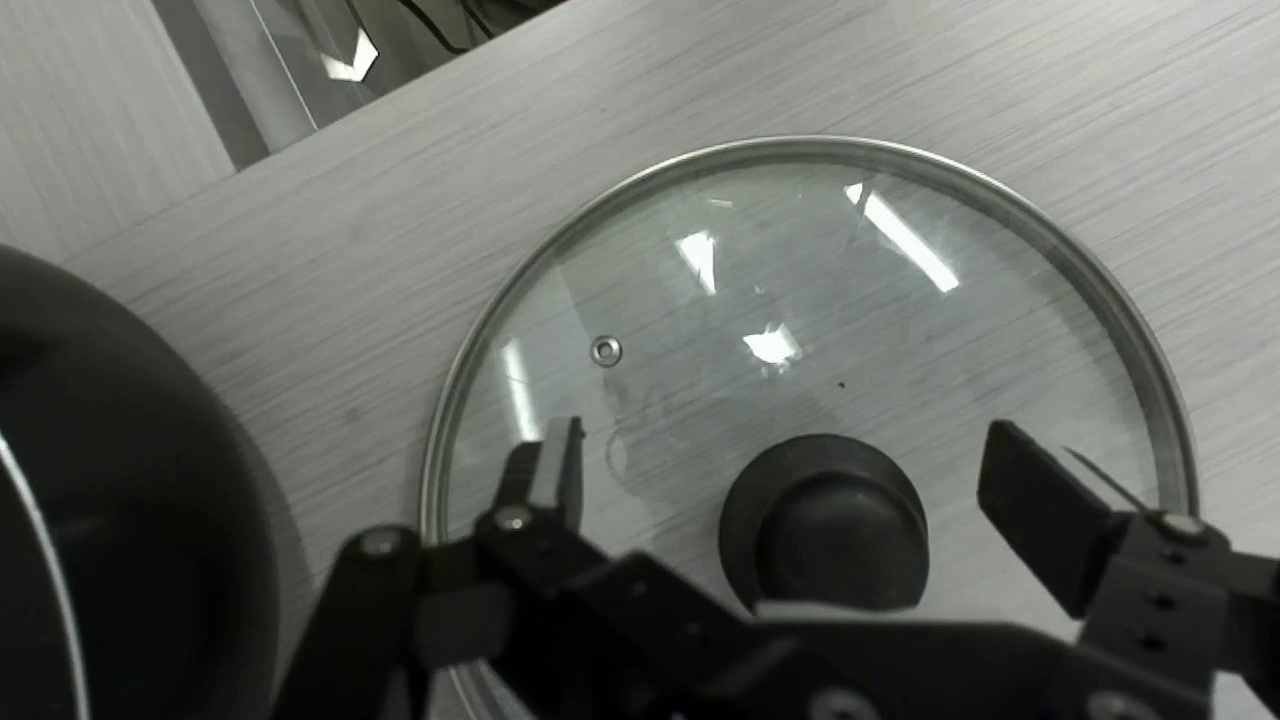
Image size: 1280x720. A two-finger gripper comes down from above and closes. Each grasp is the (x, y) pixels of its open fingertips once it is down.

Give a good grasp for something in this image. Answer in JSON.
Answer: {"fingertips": [[795, 107], [797, 187]]}

